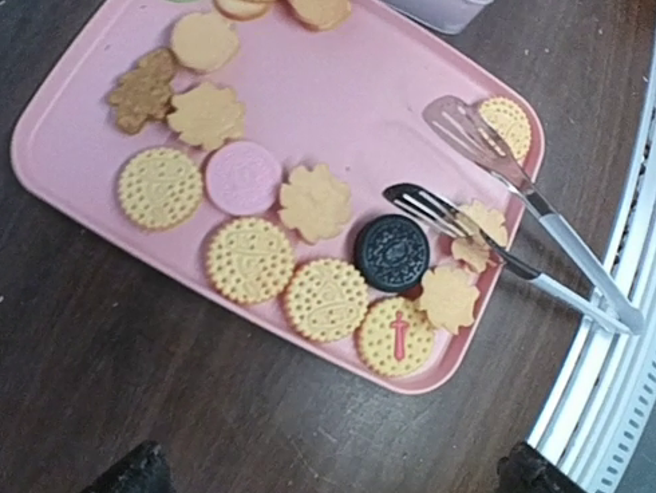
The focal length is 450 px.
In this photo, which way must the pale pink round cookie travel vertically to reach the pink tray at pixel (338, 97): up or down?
up
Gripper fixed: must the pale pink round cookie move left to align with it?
no
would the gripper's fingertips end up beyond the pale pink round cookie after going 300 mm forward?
yes
